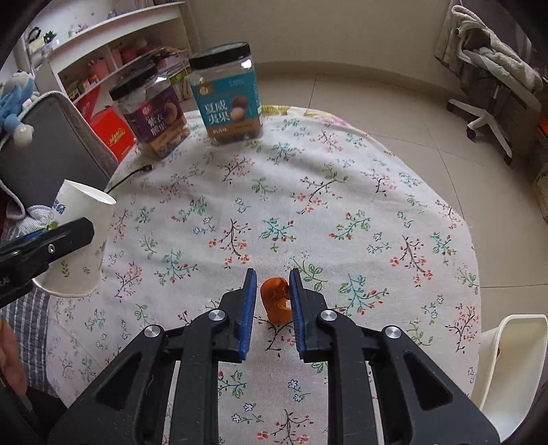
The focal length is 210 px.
**Between pixel x=132, y=168 and pixel x=414, y=215, which is nearer the lens?**
Going with pixel x=414, y=215.

**If you stretched a string from pixel x=132, y=168 straight to pixel x=243, y=151, how long would it be in mm?**
~236 mm

**is pixel x=216, y=169 nearer to camera compared to pixel x=429, y=113**
yes

**Relative to the camera, is pixel x=325, y=120 farther off than pixel x=385, y=386?**
yes

**Tell me how far it is between pixel x=429, y=113 and pixel x=385, y=386. Answer in mm.**
Looks like 1320 mm.

**Based on this photo, what's the distance between pixel x=216, y=169 and pixel x=325, y=120 in mm?**
roughly 214 mm

